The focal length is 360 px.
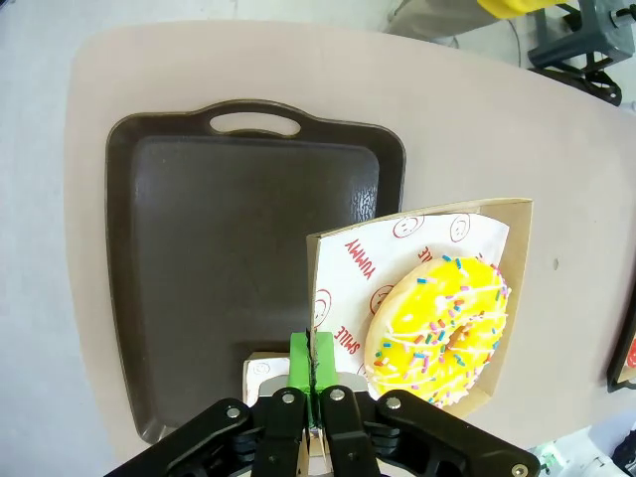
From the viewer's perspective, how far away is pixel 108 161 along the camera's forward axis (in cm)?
29.7

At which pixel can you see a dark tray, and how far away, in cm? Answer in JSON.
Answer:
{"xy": [220, 269], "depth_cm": 35.5}

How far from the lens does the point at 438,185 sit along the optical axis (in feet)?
1.200

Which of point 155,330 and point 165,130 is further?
point 155,330

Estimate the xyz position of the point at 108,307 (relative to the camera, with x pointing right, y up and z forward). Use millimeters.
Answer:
(-234, -73, 353)

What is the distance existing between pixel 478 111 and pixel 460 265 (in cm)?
27.6

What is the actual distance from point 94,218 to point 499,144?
1.486 feet

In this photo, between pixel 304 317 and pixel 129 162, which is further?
pixel 304 317

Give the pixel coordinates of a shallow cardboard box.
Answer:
(517,273)

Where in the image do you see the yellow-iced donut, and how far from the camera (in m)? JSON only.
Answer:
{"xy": [439, 329], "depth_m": 0.156}

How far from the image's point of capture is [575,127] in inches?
14.63

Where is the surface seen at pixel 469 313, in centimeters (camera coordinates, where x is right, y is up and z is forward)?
(7.4, -3.4, 16.1)

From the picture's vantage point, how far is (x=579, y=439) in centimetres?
65.1

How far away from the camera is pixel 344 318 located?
15.2 centimetres

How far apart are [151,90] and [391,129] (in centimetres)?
24.6

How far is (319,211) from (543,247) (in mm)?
295

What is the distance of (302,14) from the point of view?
1071mm

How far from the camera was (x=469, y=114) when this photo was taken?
353mm

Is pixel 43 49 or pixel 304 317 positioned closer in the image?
pixel 304 317

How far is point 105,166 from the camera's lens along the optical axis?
0.298 meters

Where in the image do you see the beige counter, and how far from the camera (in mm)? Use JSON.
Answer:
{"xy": [477, 130], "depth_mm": 358}
